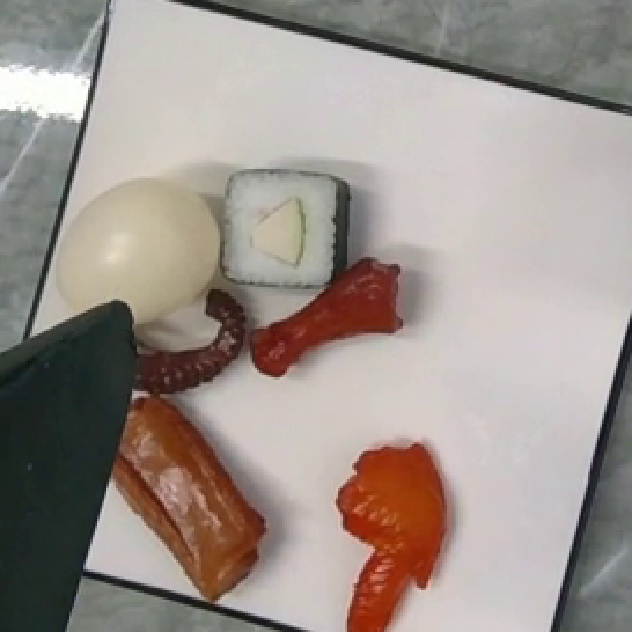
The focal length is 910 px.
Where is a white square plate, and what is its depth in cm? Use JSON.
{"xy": [542, 244], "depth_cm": 33.0}
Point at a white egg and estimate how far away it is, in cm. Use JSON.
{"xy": [137, 244], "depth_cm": 30.4}
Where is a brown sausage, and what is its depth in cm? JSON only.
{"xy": [188, 494], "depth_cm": 32.2}
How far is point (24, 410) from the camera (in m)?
0.11
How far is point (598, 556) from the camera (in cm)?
33.9
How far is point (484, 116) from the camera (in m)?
0.33
